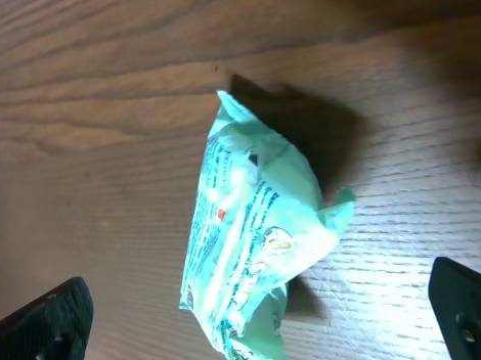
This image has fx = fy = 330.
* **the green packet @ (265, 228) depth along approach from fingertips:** 29mm
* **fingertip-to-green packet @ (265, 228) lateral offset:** right by 6mm
